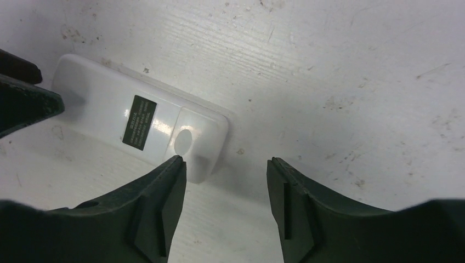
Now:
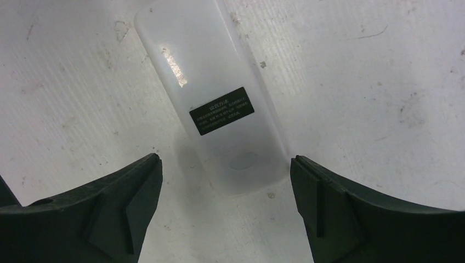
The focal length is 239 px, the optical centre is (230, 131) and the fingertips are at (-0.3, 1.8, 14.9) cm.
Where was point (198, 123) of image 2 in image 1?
[133, 143]
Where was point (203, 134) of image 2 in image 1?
[142, 149]
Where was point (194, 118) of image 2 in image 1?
[128, 142]
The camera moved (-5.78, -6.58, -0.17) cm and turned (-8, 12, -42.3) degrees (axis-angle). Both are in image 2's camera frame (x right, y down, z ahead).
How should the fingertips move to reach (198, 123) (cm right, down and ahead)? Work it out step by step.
In image 1: (133, 143)
Lens distortion: small
With the camera's turn undone = (133, 143) rotated by (8, -12, 42.3) degrees = (103, 14)
Shift in y = 14 - 123 = -109 px
Pixels from centre = 14 - 131 = -117 px
Depth = (focal length * move down - pixels from centre * move ahead) / shift = (239 * (-6.58) - (-117) * (-0.17)) / (-109) = (-1572.62 - 19.89) / (-109) = -1592.51 / (-109) = 14.6 cm
Right of the camera = (x - centre x) * depth / focal length = (198 - 230) * 14.6 / 239 = -2.0 cm
Down from the camera = (y - centre y) * depth / focal length = (123 - 131) * 14.6 / 239 = -0.5 cm
Offset = (right, down, depth) - fingertips = (-2.0, -0.5, 14.6) - (-0.3, 1.8, 14.9) = (-1.7, -2.3, -0.3) cm
Between the fingers? no
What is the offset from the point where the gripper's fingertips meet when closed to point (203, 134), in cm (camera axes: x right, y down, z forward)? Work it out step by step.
In image 1: (142, 149)
Lens distortion: small
With the camera's turn undone = (142, 149) rotated by (8, -12, 42.3) degrees = (107, 27)
Shift in y = 27 - 134 = -107 px
Pixels from centre = 27 - 131 = -104 px
Depth = (focal length * move down - pixels from centre * move ahead) / shift = (239 * (-6.58) - (-104) * (-0.17)) / (-107) = (-1572.62 - 17.68) / (-107) = -1590.3 / (-107) = 14.9 cm
Right of the camera = (x - centre x) * depth / focal length = (203 - 230) * 14.9 / 239 = -1.7 cm
Down from the camera = (y - centre y) * depth / focal length = (134 - 131) * 14.9 / 239 = 0.2 cm
Offset = (right, down, depth) - fingertips = (-1.7, 0.2, 14.9) - (-0.3, 1.8, 14.9) = (-1.4, -1.6, 0.0) cm
Between the fingers? maybe
